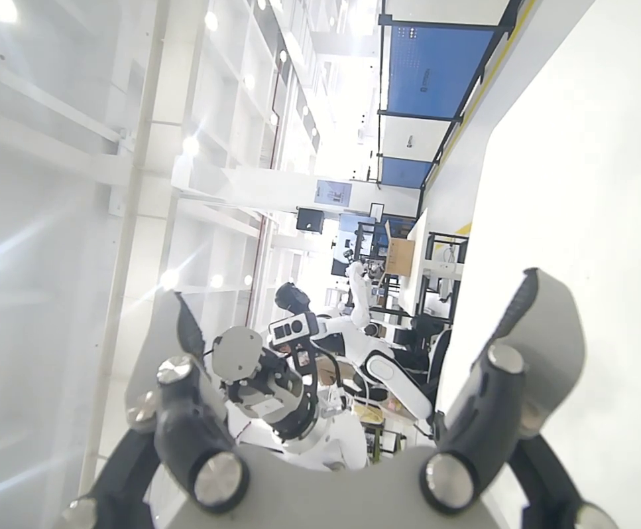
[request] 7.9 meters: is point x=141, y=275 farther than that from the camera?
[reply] No
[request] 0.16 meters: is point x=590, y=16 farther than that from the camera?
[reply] Yes
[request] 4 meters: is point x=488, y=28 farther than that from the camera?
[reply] No
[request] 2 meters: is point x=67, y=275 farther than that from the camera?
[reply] Yes
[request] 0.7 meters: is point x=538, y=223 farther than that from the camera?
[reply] No
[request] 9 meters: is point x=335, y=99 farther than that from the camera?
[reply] No
